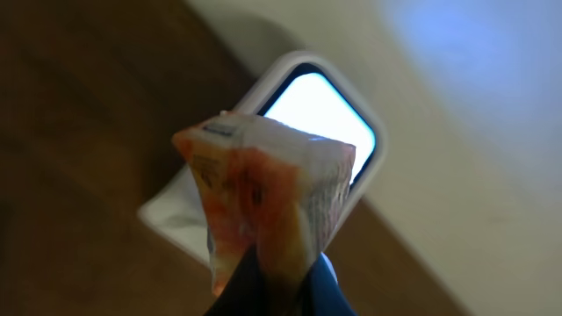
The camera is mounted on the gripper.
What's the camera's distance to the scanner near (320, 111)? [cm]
Roughly 16.2 cm.
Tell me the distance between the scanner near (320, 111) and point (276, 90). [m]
It's about 0.030 m.
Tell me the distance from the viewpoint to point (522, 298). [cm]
Around 28.7 cm.
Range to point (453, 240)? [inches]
That's 10.8 in.
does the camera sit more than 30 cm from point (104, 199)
Nope.
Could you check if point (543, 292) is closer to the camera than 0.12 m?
Nope.
